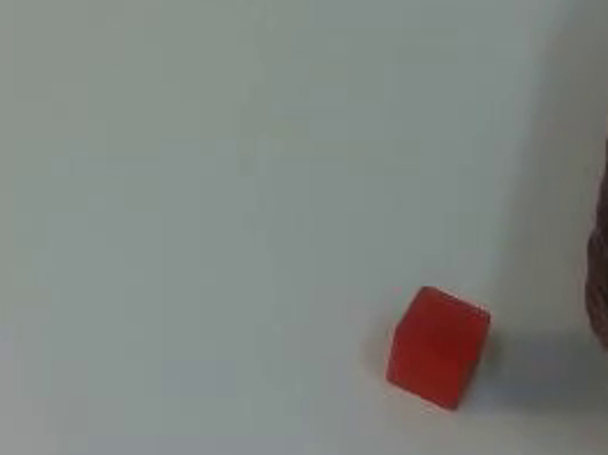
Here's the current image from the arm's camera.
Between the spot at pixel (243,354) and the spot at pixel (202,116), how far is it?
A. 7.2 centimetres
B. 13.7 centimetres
B. 13.7 centimetres
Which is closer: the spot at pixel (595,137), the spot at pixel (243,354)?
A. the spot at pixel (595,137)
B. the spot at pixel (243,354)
B. the spot at pixel (243,354)
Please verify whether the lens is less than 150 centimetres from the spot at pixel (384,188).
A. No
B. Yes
B. Yes
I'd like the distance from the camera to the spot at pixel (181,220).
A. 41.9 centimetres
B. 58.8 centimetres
B. 58.8 centimetres
